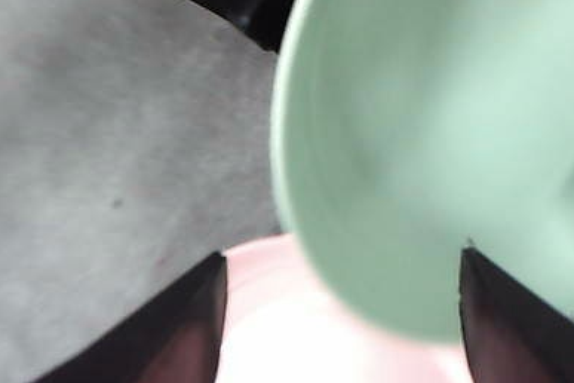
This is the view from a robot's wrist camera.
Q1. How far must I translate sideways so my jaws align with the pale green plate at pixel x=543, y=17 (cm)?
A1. 7.0 centimeters to the right

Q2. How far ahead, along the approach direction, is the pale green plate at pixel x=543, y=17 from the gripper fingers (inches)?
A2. 4.9 inches

